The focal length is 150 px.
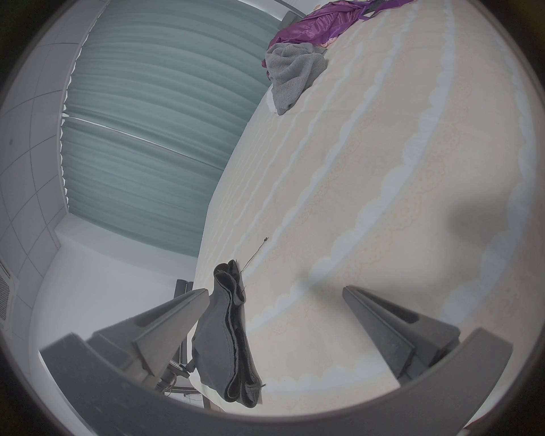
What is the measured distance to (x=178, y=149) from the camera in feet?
4.251

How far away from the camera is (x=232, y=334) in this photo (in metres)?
0.166

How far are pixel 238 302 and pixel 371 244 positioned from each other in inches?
7.58

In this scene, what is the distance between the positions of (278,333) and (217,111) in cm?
164.0

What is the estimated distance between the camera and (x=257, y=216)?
0.251 metres

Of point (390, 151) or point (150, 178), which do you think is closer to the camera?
point (390, 151)

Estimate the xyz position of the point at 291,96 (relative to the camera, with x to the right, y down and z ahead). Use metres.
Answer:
(0.044, -0.271, 0.270)

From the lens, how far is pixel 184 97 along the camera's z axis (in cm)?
100.8

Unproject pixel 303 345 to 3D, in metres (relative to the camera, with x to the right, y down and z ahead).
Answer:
(0.025, 0.104, 0.094)

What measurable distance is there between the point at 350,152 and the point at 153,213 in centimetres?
225.8

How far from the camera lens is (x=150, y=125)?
105.4 centimetres

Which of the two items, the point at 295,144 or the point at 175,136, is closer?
the point at 295,144

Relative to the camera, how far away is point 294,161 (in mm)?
203

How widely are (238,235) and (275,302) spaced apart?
7.61 inches

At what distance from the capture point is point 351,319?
0.075 metres

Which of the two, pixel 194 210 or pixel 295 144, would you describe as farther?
pixel 194 210

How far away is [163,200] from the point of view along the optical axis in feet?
5.213

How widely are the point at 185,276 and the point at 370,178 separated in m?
2.538

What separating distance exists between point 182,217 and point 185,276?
3.058ft

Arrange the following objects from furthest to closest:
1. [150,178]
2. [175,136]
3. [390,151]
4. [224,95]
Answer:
1. [150,178]
2. [175,136]
3. [224,95]
4. [390,151]

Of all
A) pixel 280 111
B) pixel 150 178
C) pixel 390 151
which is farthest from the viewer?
pixel 150 178

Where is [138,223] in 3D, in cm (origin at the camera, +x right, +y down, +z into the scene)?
(-192.1, 7.6, 165.2)

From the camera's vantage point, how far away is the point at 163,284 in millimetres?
1898
